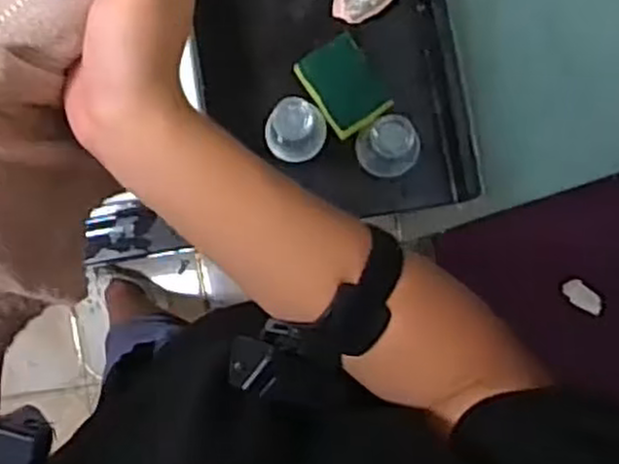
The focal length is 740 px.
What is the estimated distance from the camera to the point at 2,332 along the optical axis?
0.395 metres

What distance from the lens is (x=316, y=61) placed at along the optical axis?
2.800 ft

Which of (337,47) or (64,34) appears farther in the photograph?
(337,47)

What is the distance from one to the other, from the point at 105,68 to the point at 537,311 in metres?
1.547

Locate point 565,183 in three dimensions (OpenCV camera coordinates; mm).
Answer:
(182, -34, 582)

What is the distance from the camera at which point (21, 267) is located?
37.9 centimetres

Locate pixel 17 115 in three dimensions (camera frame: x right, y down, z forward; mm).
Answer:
(-150, -60, 363)

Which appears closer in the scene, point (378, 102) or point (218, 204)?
point (218, 204)

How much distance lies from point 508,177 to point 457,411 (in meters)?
0.372

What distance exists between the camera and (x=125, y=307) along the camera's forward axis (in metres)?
1.437

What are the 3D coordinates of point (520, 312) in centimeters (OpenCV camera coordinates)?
(46.4, 18.6, 178.0)

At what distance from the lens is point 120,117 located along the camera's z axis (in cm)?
34.2

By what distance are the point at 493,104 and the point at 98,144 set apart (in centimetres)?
48.4

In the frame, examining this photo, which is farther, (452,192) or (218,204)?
(452,192)

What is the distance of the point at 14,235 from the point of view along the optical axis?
367 mm

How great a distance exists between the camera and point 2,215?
35.5cm

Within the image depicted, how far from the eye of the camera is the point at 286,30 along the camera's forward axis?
2.980 feet

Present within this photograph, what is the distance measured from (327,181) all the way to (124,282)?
694mm

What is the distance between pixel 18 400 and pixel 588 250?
1.245 metres

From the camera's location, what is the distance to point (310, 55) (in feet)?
2.798

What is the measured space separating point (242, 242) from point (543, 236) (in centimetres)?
138.9
